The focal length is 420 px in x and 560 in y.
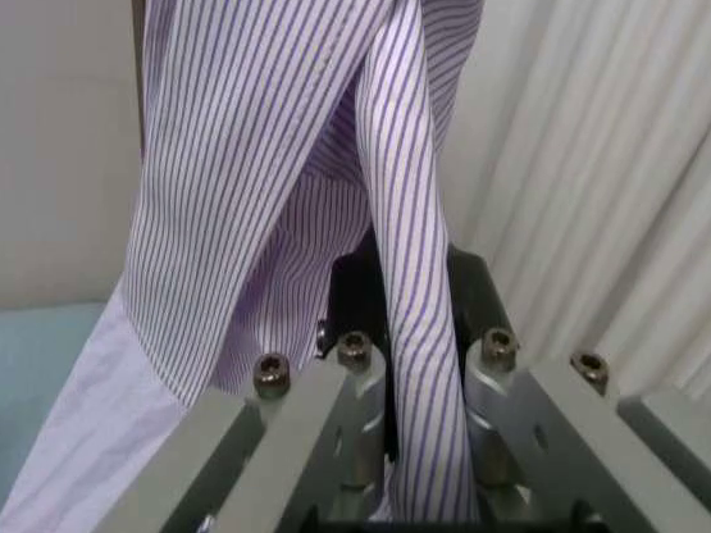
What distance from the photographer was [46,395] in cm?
47.0

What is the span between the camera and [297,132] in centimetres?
12.6

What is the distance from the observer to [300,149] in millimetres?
128

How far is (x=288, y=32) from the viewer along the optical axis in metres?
0.119

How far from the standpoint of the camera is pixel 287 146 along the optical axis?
129mm

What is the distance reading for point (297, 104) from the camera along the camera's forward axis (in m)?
0.124

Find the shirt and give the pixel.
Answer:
[409, 265]
